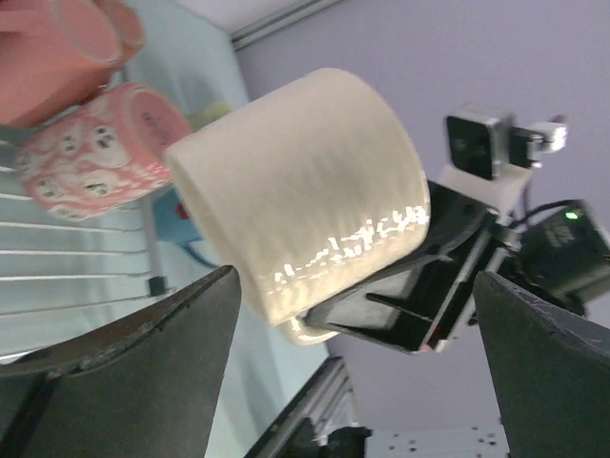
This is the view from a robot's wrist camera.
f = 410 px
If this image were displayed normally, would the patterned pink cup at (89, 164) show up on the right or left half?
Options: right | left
left
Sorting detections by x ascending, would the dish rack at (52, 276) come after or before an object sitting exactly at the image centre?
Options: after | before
before
